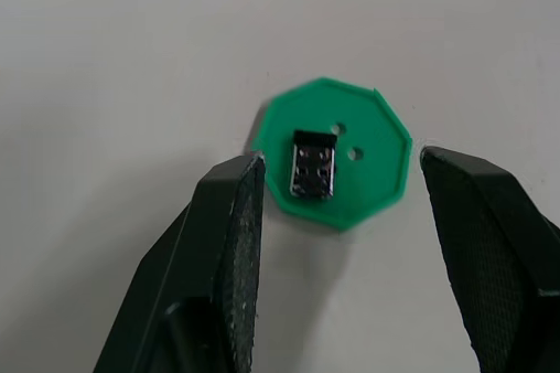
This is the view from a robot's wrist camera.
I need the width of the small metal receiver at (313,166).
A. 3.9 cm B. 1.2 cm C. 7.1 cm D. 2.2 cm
B. 1.2 cm

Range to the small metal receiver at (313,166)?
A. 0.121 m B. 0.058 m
A. 0.121 m

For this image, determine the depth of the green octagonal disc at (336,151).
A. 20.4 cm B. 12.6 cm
B. 12.6 cm

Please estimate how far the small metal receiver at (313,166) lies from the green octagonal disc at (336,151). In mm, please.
9 mm

